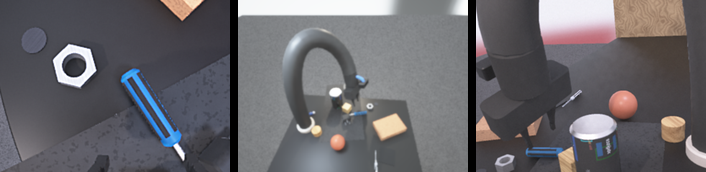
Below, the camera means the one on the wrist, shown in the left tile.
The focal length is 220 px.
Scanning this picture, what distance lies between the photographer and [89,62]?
177mm

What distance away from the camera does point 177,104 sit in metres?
0.196

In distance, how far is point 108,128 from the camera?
0.617 ft

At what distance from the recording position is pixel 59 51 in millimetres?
193

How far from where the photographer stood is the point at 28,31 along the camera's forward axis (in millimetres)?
191

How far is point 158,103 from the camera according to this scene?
17.5cm

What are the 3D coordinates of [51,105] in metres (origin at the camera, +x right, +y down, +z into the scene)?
(-0.056, 0.018, 0.187)

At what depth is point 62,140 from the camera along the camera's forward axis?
18.5cm

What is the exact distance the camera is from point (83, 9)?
0.655 ft

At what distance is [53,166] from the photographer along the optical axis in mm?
180

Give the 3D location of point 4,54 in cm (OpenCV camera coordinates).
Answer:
(-10.6, -2.9, 18.9)
